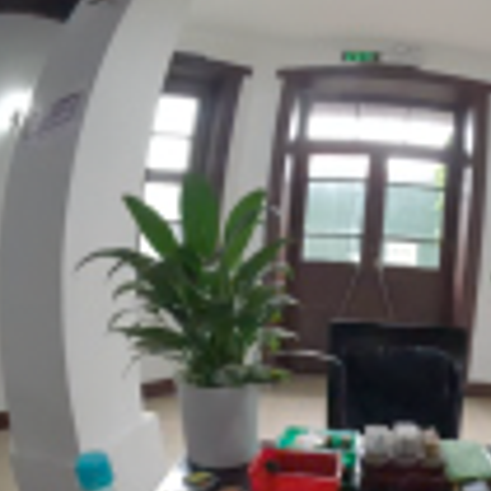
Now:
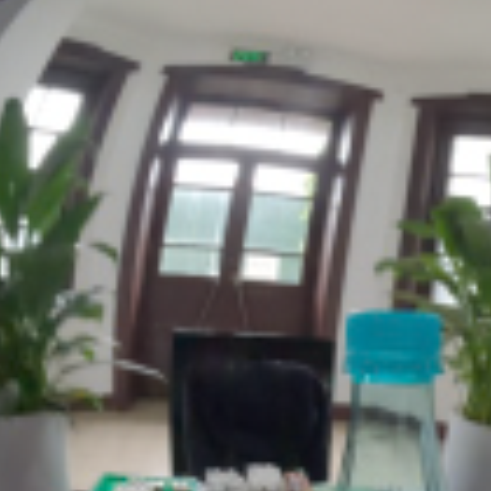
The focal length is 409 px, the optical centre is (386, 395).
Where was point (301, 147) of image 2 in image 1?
[427, 139]
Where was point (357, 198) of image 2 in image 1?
[486, 187]
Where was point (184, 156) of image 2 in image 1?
[315, 152]
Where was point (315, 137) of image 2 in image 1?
[440, 129]
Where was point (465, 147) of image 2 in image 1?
out of view
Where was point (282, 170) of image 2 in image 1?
[412, 162]
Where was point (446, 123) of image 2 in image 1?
out of view
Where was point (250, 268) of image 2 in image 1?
[390, 254]
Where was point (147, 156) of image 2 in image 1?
[278, 154]
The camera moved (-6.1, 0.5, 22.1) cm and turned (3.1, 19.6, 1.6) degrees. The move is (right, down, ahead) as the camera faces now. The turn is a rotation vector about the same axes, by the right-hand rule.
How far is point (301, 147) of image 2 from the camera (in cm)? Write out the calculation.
In image 1: (427, 139)
Lens distortion: too large to triangulate
Depth by eye ≈ 309.7 cm
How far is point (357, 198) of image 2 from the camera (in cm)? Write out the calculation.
In image 1: (486, 187)
Lens distortion: too large to triangulate
Depth by eye ≈ 304.8 cm
